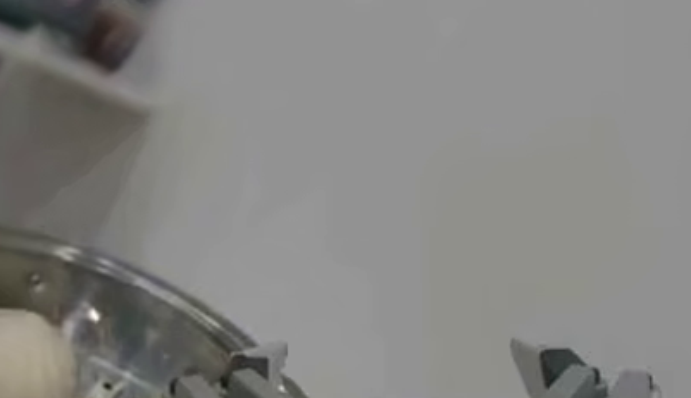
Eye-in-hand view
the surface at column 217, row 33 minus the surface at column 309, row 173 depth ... 22.1cm
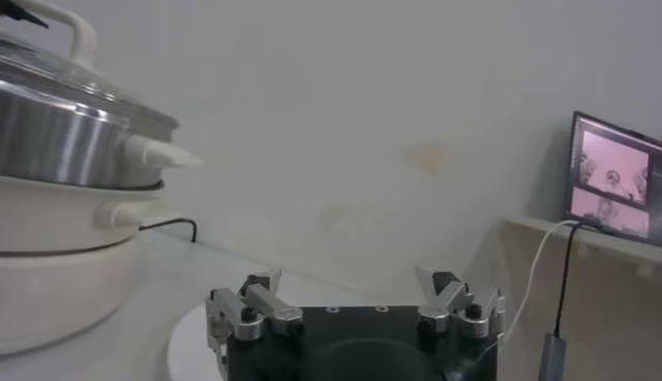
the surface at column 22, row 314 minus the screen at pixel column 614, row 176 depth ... -42.6cm
